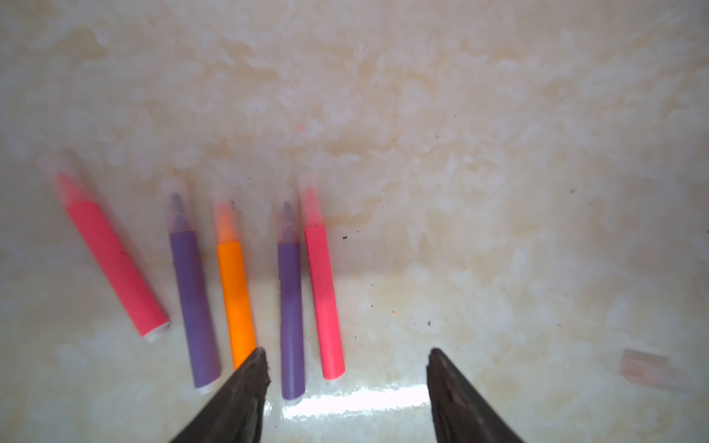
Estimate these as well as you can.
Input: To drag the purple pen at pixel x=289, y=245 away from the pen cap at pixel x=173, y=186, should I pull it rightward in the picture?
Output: yes
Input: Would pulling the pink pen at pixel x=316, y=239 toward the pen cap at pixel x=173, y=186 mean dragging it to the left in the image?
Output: yes
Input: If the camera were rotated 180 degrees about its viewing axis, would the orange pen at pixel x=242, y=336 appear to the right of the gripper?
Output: yes
